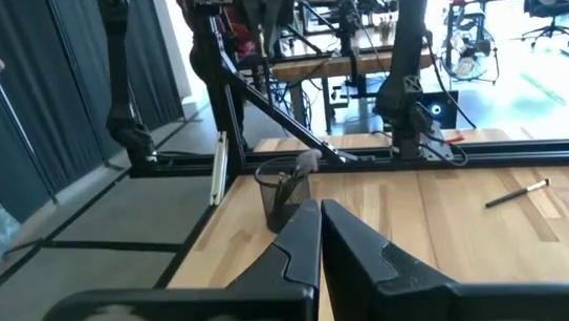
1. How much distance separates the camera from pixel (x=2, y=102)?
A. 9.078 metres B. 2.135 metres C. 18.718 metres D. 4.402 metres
B.
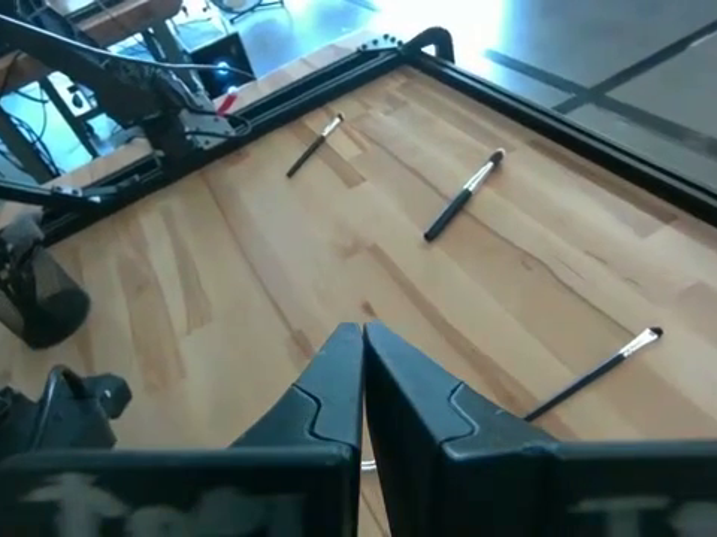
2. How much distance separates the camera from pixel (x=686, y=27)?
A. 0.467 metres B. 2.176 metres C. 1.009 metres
B.
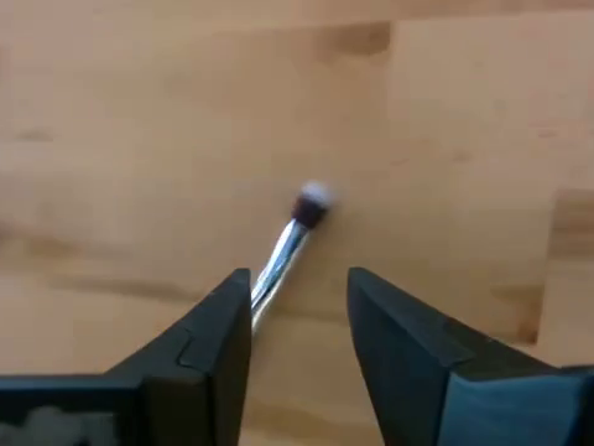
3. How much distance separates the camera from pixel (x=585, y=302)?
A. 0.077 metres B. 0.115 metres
B.
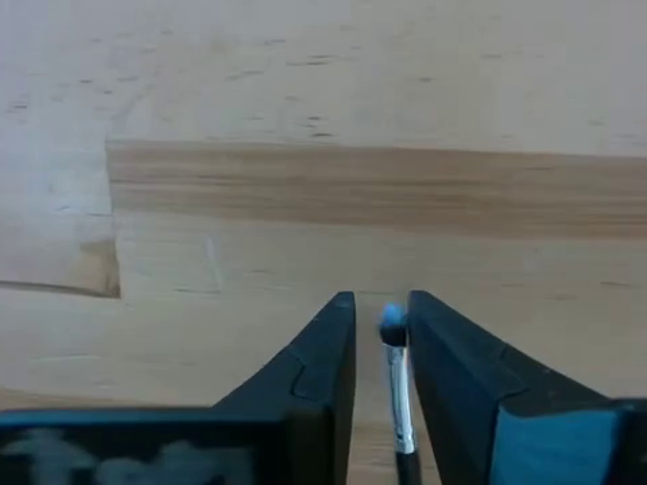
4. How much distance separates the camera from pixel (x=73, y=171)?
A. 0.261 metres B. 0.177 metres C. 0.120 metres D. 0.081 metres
C.
